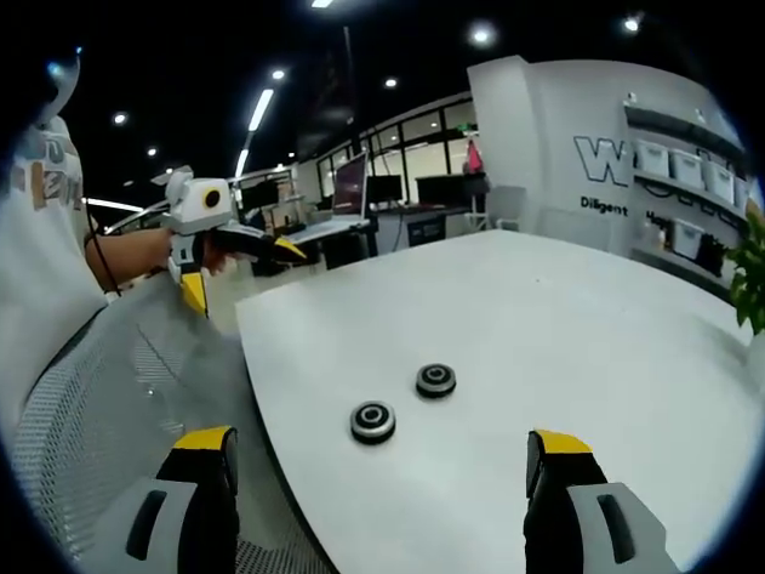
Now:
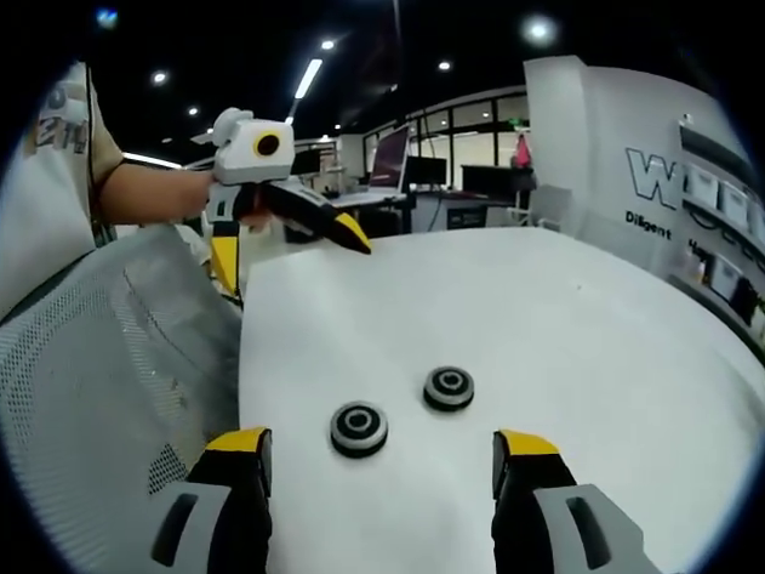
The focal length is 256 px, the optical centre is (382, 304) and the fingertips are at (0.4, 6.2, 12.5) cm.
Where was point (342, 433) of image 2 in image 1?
[360, 426]
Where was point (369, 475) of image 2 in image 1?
[384, 458]
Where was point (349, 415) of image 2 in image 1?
[364, 411]
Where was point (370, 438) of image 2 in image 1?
[383, 427]
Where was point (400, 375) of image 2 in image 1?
[394, 377]
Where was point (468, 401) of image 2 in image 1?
[452, 387]
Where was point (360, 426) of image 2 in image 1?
[374, 418]
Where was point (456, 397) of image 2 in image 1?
[442, 385]
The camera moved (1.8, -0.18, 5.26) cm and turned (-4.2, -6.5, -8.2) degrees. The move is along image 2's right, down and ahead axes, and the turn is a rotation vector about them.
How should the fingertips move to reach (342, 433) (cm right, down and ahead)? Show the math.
Same point in image 1: (360, 426)
Lens distortion: small
Without the rotation = (360, 426) rotated by (4.2, 6.5, 8.2) degrees = (374, 401)
Shift in x = 374 − 342 = 32 px
Pixels from centre = 374 − 382 = -8 px
Depth = (focal length × move right − pixels from centre × move ahead) / shift = (256 × 1.8 − (-8) × 5.26) / 32 = (460.8 − (-42.08)) / 32 = 502.88 / 32 = 15.7 cm
Right of the camera ≈ -2.7 cm
Down from the camera ≈ 8.8 cm
From the fingertips = (right, down, depth) − fingertips = (-2.7, 8.8, 15.7) − (0.4, 6.2, 12.5) = (-3.1, 2.6, 3.2) cm
Would the fingertips close on that exact spot? no
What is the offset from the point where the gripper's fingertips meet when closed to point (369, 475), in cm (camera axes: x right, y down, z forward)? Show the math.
Same point in image 1: (384, 458)
Lens distortion: too large to triangulate
Estimated depth ≈ 14.8 cm
Right of the camera ≈ -0.9 cm
Down from the camera ≈ 11.7 cm
From the fingertips = (right, down, depth) − fingertips = (-0.9, 11.7, 14.8) − (0.4, 6.2, 12.5) = (-1.3, 5.5, 2.3) cm
Would the fingertips close on that exact spot? no
